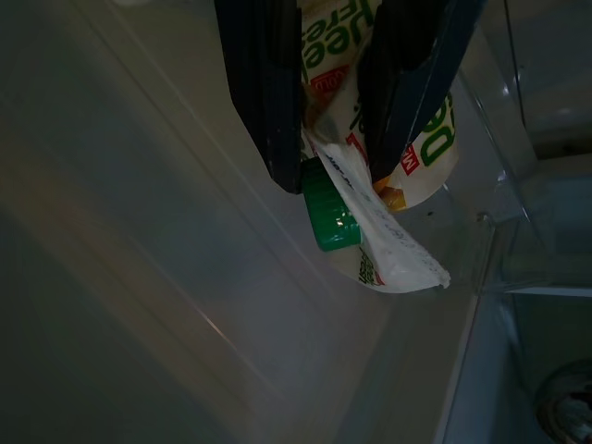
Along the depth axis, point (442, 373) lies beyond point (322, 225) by 17.0cm.
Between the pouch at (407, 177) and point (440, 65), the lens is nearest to point (440, 65).
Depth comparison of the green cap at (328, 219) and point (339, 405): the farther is point (339, 405).
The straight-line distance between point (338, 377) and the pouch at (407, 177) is 19.8cm.
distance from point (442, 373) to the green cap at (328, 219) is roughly 22.5cm
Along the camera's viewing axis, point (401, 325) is 30.4cm out.
